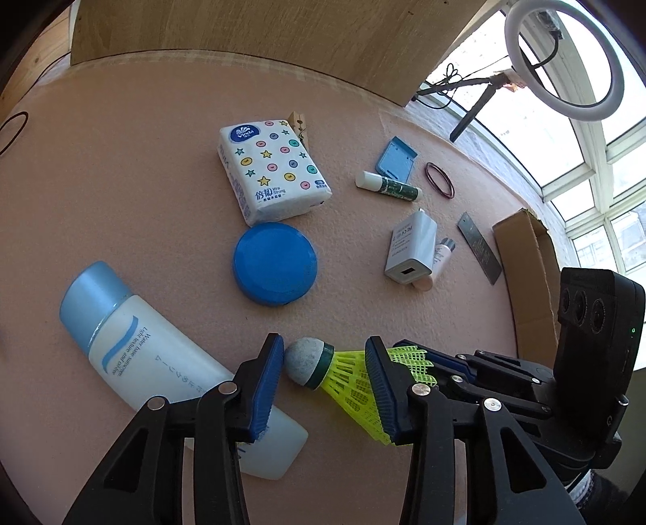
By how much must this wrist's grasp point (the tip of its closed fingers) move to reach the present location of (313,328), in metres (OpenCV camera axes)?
(-0.007, -0.002, 0.021)

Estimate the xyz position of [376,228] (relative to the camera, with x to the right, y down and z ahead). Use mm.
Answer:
(43, -39, 200)

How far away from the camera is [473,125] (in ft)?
1.579

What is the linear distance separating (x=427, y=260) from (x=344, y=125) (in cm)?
17.3

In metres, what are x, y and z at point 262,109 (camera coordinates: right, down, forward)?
(-0.059, -0.158, 0.193)

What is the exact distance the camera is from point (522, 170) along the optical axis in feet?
2.101

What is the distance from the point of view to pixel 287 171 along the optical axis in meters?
0.144

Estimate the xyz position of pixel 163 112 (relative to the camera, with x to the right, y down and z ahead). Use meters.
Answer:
(-0.141, -0.143, 0.148)

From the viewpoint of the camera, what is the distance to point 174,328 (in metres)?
0.102

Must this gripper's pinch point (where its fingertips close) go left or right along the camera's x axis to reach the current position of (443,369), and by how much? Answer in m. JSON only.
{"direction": "right", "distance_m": 0.069}

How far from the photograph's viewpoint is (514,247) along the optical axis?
274 millimetres

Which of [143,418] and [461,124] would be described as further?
[461,124]

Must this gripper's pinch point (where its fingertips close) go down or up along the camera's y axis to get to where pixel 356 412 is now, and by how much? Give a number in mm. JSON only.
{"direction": "down", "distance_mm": 37}

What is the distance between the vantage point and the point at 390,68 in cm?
26.3

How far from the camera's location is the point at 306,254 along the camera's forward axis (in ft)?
0.489

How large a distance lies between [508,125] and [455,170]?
500 mm

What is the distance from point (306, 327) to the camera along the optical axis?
0.150 metres

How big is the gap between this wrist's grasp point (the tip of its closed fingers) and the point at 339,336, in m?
0.029

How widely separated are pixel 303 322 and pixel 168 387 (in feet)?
0.287

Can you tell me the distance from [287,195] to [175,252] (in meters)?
0.076

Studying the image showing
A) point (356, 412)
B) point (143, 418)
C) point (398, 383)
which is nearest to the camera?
point (143, 418)

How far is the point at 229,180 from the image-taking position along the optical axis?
15.1cm

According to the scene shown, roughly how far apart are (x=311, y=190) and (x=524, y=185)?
2.922ft

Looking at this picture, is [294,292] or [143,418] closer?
[143,418]

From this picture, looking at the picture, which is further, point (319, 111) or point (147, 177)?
point (319, 111)

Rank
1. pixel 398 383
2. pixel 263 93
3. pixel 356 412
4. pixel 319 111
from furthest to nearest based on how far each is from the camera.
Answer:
1. pixel 319 111
2. pixel 263 93
3. pixel 356 412
4. pixel 398 383

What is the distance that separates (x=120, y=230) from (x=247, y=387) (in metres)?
0.125
